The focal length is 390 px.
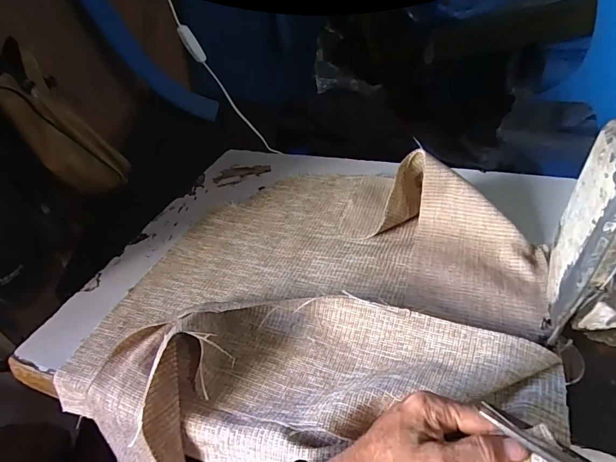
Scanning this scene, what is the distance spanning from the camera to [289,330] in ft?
1.467

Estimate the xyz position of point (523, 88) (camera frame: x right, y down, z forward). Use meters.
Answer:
(0.948, -0.628, 1.722)

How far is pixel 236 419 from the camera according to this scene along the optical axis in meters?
0.367

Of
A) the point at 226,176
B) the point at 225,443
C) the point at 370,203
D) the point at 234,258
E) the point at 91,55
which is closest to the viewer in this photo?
the point at 225,443

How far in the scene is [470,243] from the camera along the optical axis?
515 mm

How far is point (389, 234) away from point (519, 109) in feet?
5.129

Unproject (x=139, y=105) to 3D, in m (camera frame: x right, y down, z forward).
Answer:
(-0.461, -0.342, 1.067)

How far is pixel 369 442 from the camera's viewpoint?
0.286 meters

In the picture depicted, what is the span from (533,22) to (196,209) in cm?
161.1

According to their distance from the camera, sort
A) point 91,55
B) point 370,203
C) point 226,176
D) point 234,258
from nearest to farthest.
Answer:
point 234,258
point 370,203
point 226,176
point 91,55

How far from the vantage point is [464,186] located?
1.679 ft

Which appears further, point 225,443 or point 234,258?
point 234,258

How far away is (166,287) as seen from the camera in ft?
1.754

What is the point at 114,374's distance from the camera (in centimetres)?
42.4

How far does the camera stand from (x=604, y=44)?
1295 mm

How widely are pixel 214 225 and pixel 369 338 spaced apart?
0.328 meters

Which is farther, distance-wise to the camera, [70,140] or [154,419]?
[70,140]

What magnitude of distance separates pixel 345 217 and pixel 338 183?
0.321ft

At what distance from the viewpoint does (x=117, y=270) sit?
1.909ft

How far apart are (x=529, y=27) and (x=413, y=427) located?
1.814 metres

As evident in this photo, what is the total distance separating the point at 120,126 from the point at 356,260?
79.9 cm

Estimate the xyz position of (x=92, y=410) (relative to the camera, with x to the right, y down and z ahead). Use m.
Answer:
(-0.238, 0.199, 0.433)

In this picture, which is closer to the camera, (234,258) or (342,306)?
(342,306)
